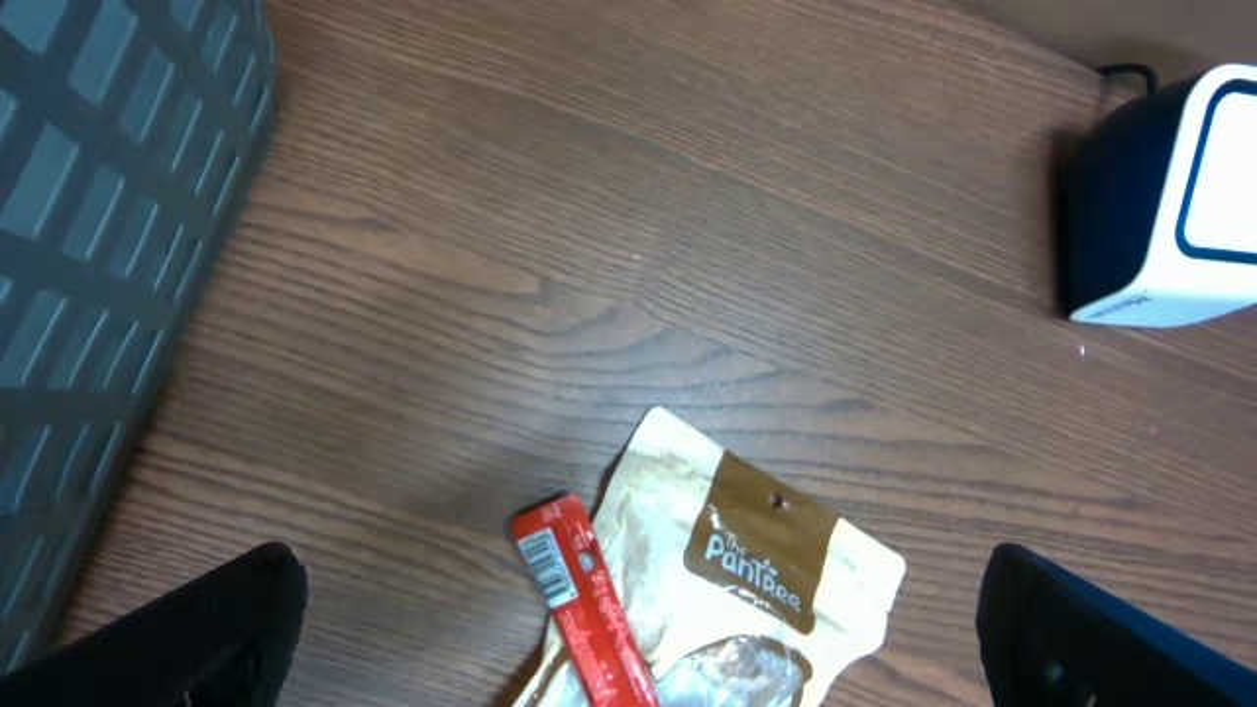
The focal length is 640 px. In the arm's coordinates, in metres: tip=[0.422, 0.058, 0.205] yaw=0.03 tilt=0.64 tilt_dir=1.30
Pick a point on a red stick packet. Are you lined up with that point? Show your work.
Red stick packet: pixel (552, 529)
Spot straight below the gripper: (531, 494)
Error right in the image: about 0.010 m
Error up in the image: about -0.014 m
Image right, in the arm's axes = (cos(yaw), sin(yaw)) = (cos(0.03), sin(0.03)) = (1.000, 0.030)
Image up, in the arm's axes = (-sin(yaw), cos(yaw)) = (-0.030, 1.000)
Move = error right * image right + error up * image up = 0.010 * (1.000, 0.030) + (-0.014) * (-0.030, 1.000) = (0.010, -0.014) m
Target = tip + move = (0.422, 0.058) + (0.010, -0.014) = (0.432, 0.044) m
Distance to move = sqrt(0.010^2 + (-0.014)^2) = 0.017 m
Lined up (within 0.02 m)? 0.017 < 0.02, so yes
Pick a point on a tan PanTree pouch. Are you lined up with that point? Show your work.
Tan PanTree pouch: pixel (757, 586)
Spot straight below the gripper: (531, 494)
Error right in the image: about 0.101 m
Error up in the image: about -0.039 m
Image right, in the arm's axes = (cos(yaw), sin(yaw)) = (cos(0.03), sin(0.03)) = (1.000, 0.030)
Image up, in the arm's axes = (-sin(yaw), cos(yaw)) = (-0.030, 1.000)
Move = error right * image right + error up * image up = 0.101 * (1.000, 0.030) + (-0.039) * (-0.030, 1.000) = (0.102, -0.036) m
Target = tip + move = (0.422, 0.058) + (0.102, -0.036) = (0.524, 0.022) m
Distance to move = sqrt(0.102^2 + (-0.036)^2) = 0.108 m
Lined up (within 0.02 m)? 0.108 >= 0.02, so no
